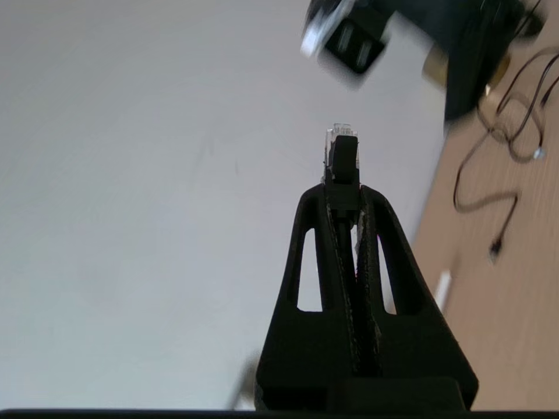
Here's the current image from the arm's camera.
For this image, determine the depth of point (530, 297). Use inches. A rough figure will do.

approximately 15 in

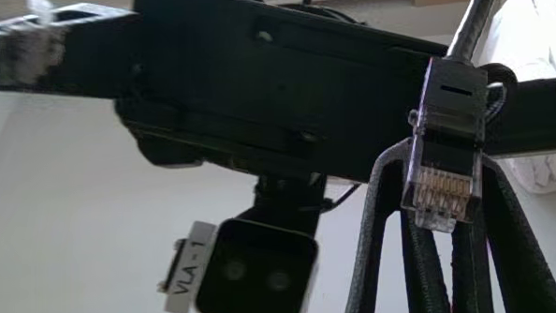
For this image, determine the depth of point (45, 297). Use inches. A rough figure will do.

approximately 81 in

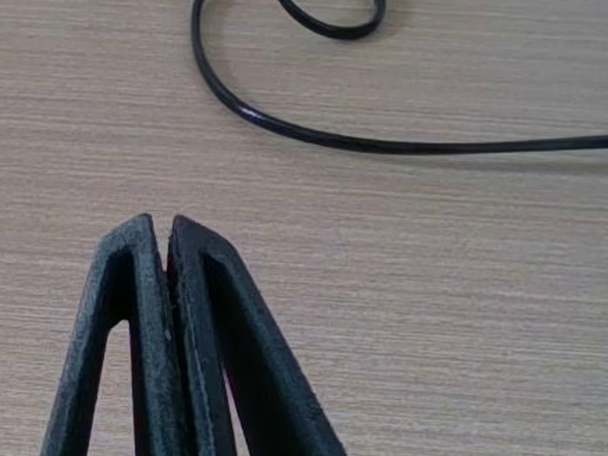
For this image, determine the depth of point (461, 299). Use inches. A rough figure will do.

approximately 10 in

